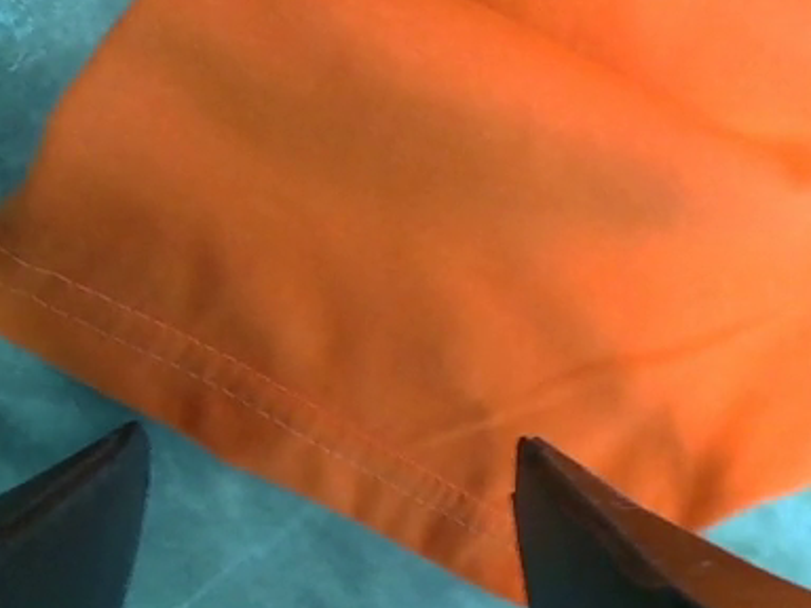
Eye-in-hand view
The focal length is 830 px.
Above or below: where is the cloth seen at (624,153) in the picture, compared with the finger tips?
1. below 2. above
2

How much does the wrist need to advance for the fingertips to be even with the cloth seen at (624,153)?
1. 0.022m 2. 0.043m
2

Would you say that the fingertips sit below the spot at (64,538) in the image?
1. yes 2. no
2

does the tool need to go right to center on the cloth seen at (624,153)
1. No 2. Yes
2

